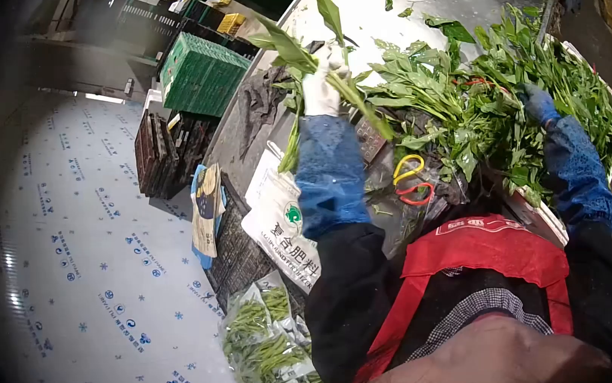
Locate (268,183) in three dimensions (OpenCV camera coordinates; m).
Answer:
(-0.163, -0.034, 1.012)

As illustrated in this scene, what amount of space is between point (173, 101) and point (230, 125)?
17.74 inches

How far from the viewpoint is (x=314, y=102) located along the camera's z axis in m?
0.40

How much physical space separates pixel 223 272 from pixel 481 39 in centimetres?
155.8

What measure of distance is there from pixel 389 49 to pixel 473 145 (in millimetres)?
437

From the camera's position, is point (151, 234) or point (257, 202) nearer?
point (257, 202)

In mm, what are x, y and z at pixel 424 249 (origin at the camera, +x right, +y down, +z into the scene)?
(162, 80, 284)

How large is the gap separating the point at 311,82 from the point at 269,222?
2.252 ft

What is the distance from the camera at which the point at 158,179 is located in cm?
150.4

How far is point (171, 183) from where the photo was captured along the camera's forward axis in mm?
1651

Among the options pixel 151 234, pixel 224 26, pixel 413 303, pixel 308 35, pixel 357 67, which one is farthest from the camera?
pixel 224 26

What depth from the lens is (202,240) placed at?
51.59 inches

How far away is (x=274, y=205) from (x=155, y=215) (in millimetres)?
1211

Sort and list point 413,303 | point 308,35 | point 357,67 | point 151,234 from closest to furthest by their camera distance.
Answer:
1. point 413,303
2. point 357,67
3. point 308,35
4. point 151,234

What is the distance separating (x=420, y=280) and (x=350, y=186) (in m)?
0.21

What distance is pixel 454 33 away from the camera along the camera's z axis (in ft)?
1.68

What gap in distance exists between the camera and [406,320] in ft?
0.67

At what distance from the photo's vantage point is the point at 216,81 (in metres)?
1.30

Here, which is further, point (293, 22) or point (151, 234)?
point (151, 234)

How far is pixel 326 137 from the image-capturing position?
0.39 metres

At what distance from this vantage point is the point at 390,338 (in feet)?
0.63

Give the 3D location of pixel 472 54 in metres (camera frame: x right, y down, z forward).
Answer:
(0.519, -0.421, 0.490)
